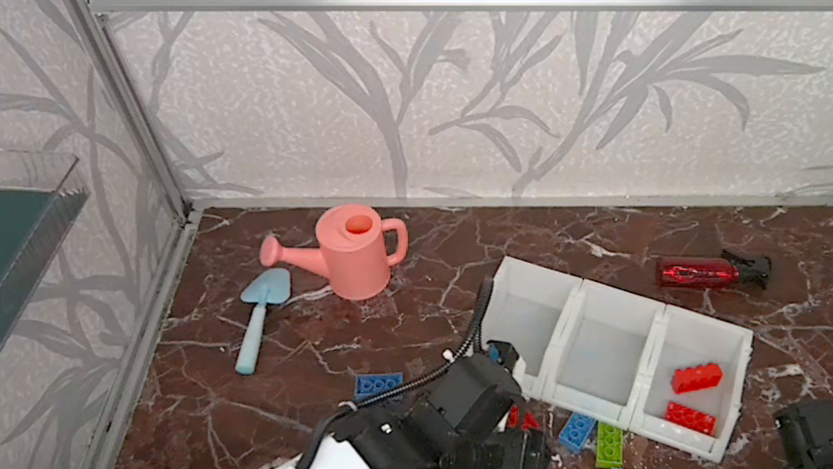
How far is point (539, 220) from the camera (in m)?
1.211
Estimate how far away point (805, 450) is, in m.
0.702
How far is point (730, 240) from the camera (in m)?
1.186
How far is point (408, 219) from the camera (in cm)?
121.6
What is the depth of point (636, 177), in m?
1.238
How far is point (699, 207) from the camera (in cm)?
123.1
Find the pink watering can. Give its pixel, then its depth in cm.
(358, 250), 102.6 cm
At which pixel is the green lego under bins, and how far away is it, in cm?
(608, 438), 93.5 cm
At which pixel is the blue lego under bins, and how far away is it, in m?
(578, 430), 0.946 m
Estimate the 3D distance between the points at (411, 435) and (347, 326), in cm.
47.7
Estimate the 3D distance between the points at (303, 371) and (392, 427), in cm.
48.8
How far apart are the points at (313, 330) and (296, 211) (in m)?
0.260
